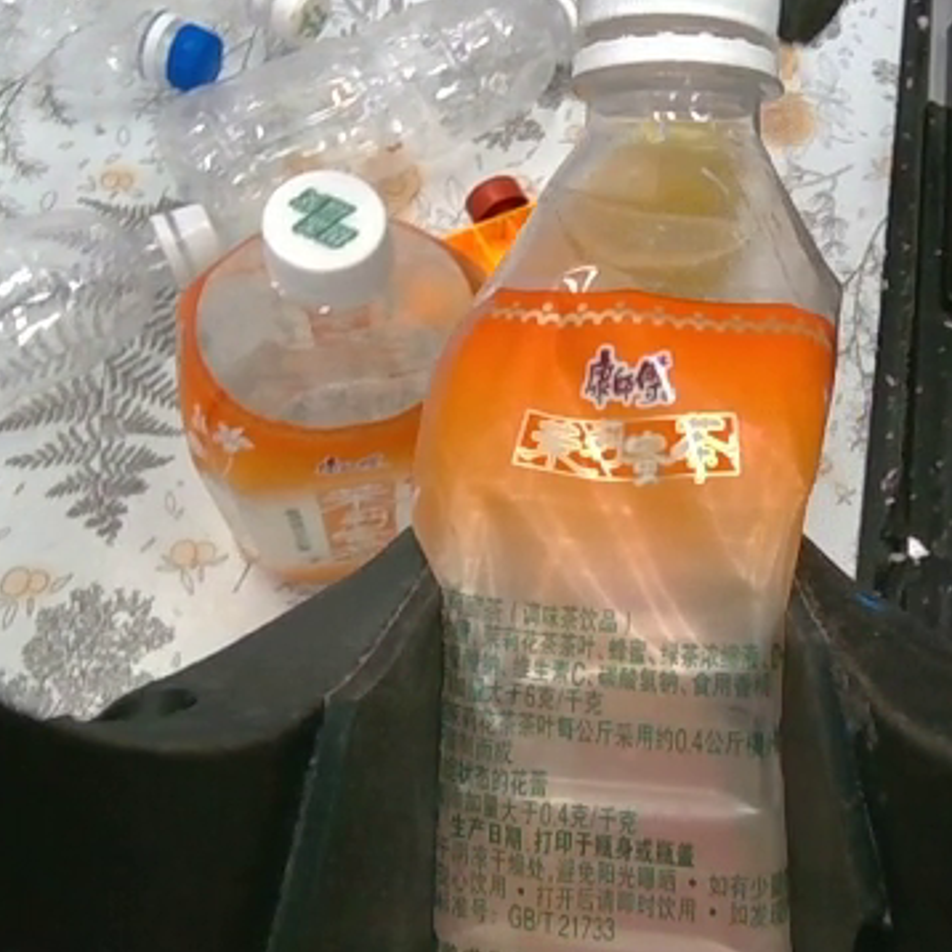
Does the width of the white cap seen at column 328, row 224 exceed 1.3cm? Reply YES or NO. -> YES
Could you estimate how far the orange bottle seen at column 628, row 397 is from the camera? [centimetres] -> Around 10.9cm
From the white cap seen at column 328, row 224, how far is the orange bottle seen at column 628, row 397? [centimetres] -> Around 15.9cm
